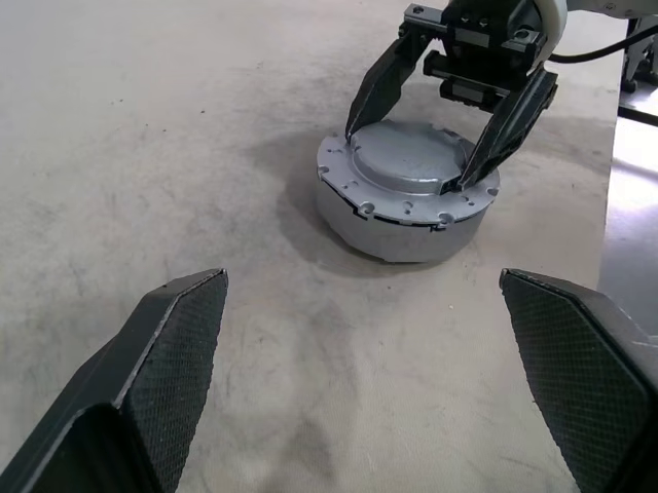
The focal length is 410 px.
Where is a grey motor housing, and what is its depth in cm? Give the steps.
Pixel: (382, 180)
Endpoints: (317, 191), (498, 191)
Size in pixels = 498 − 317 = 181 px
Real size ≈ 8.8 cm
Depth = focal length × real size / size in pixels = 410 × 8.8 / 181 = 19.9 cm
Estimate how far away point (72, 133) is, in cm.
25.8
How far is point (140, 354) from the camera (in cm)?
6.3
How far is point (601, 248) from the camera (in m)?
0.226
